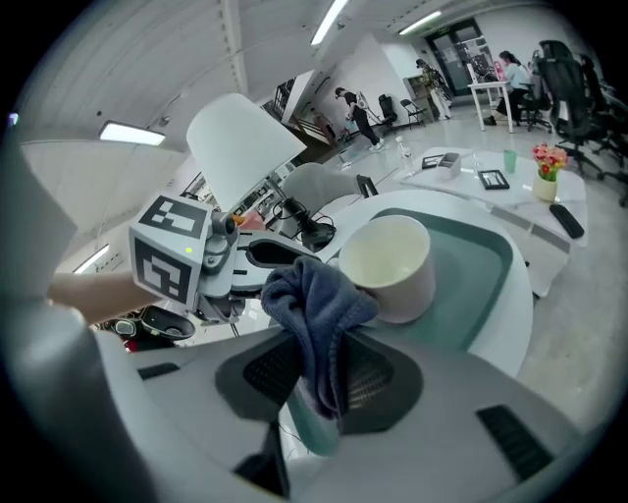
Operator: From the viewpoint of this shot, is pixel (336,307) under 40 millimetres away?
Robot: No
Operator: what is distance of pixel (363,332) to the camera
Roughly is fine. Spell it out.
Robot: Eighty-four millimetres
Operator: Pixel (447,263) or pixel (192,262): which one is farther away from the camera?
Robot: Pixel (447,263)
Operator: Along the viewing direction, how far away is pixel (337,292)? Roughly is fine. Spell it out.
Robot: One hundred millimetres
Operator: which one closer to camera, pixel (444,204) or pixel (223,290)?
Robot: Pixel (223,290)
